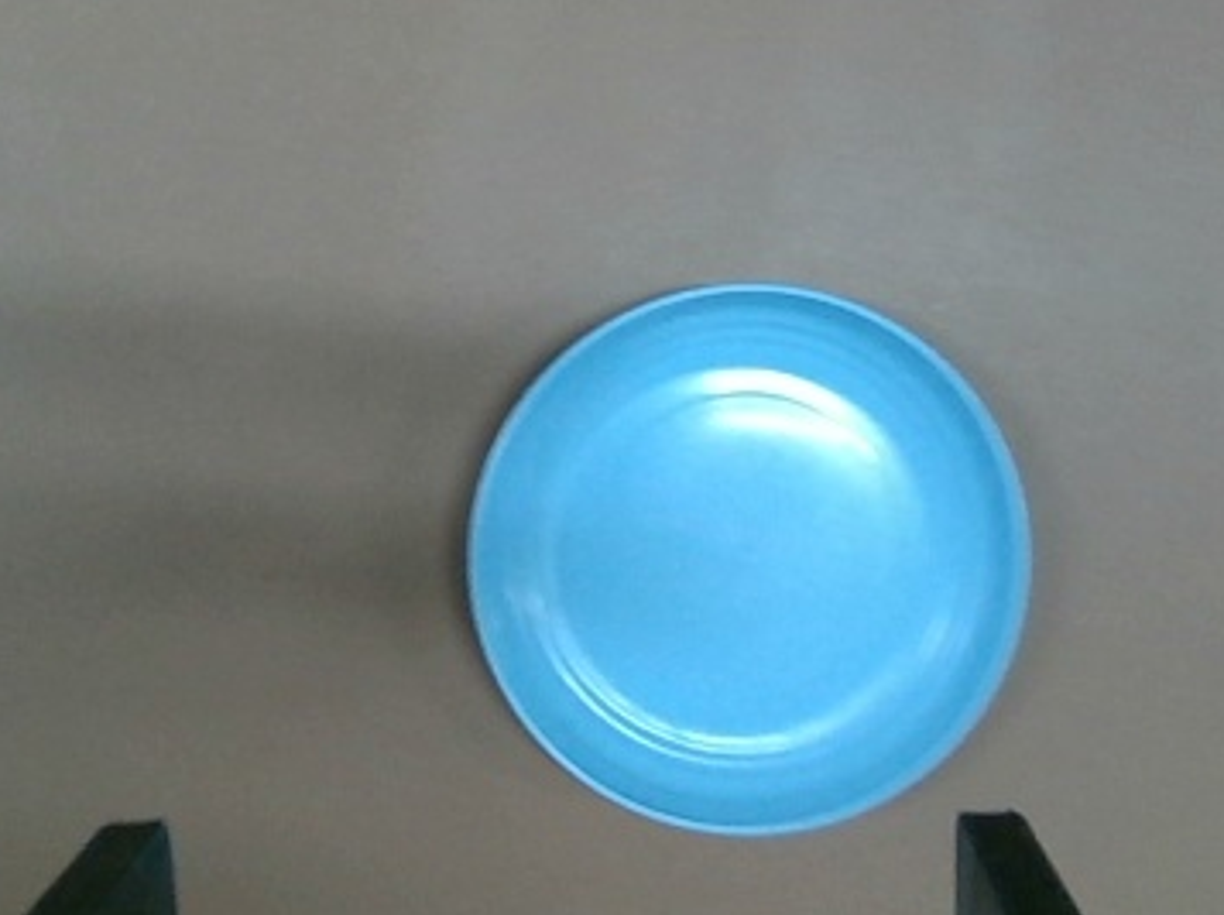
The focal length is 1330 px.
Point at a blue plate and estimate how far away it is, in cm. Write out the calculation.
Location: (745, 553)
Opposite edges: (468, 560), (1030, 560)
Size in the image = 1030 - 468 = 562 px
True size ~ 19.9 cm
Depth = focal length * true size / size in the image = 1330 * 19.9 / 562 = 47.1 cm
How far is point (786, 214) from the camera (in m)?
0.488
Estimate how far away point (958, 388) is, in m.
0.463
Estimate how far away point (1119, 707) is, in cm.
49.6
